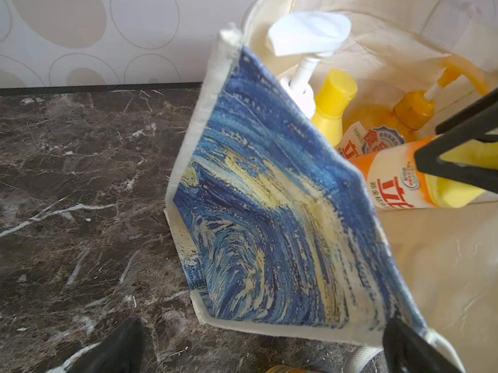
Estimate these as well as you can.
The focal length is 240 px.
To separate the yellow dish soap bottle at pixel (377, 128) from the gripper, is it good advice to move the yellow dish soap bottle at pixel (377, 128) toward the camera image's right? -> Yes
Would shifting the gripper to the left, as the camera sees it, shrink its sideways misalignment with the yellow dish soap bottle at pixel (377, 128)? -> No
